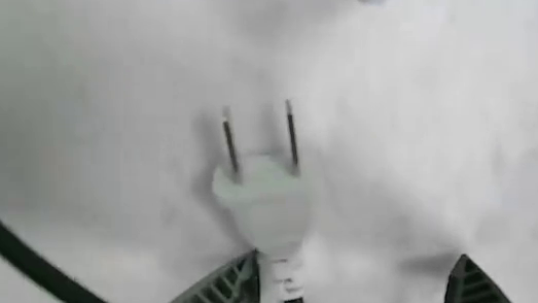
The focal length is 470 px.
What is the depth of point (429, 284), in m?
0.14
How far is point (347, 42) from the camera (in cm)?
10.3
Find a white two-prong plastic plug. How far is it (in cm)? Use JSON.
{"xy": [263, 191], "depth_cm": 11.5}
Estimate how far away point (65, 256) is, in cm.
12.7
